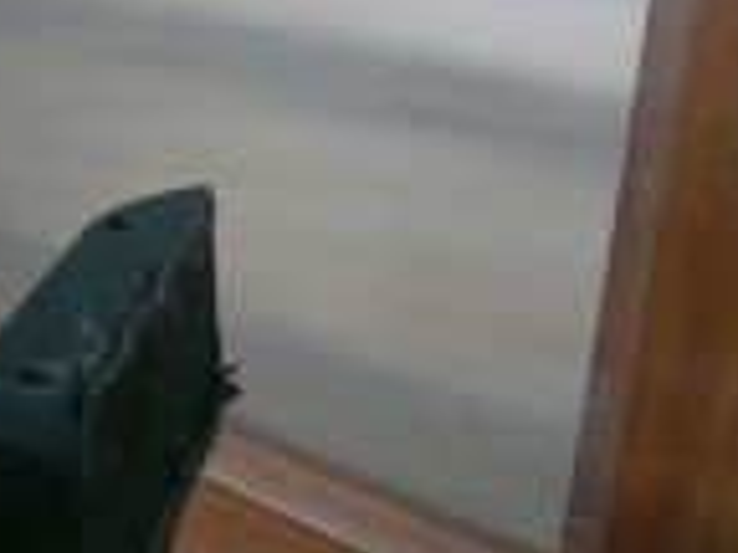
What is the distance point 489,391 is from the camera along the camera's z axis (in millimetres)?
190

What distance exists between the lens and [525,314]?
192 mm

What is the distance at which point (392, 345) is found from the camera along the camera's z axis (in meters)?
0.201

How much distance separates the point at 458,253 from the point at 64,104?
10.9 cm

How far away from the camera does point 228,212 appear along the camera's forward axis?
227mm

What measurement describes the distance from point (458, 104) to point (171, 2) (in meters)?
0.082

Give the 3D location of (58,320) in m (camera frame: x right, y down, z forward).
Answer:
(-0.022, 0.003, 0.080)

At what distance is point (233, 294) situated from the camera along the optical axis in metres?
0.219

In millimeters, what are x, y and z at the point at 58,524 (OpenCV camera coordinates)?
(-19, 16, 73)

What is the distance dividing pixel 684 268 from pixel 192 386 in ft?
0.134

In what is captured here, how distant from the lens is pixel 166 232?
0.094 meters

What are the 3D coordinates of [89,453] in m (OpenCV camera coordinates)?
(-0.017, 0.011, 0.072)

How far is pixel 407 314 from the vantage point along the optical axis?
7.93 inches

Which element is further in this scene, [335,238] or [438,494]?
[335,238]

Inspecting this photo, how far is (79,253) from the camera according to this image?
91mm

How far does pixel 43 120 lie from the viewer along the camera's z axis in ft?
0.851

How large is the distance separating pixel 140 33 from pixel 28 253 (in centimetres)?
5.6

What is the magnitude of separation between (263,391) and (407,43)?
0.075 metres

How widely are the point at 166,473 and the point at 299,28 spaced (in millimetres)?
165
